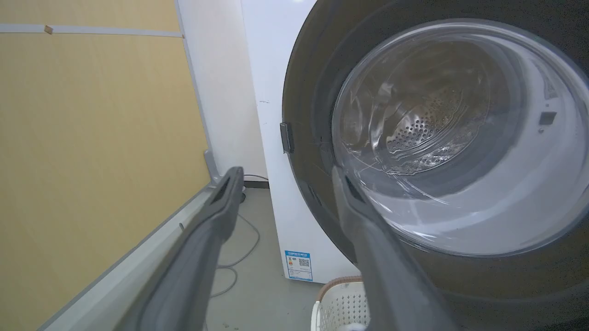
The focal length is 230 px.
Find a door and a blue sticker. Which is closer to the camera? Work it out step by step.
Door: pixel (460, 137), depth ≈ 41.5 cm
Blue sticker: pixel (299, 265), depth ≈ 61.7 cm
Comparison: 41.5 < 61.7
Answer: door
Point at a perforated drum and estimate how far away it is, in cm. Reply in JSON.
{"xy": [428, 119], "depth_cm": 42.1}
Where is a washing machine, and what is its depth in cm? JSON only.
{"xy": [271, 92], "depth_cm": 43.1}
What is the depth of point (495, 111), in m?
0.375
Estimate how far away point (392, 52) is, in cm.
36.0
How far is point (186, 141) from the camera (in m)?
1.010
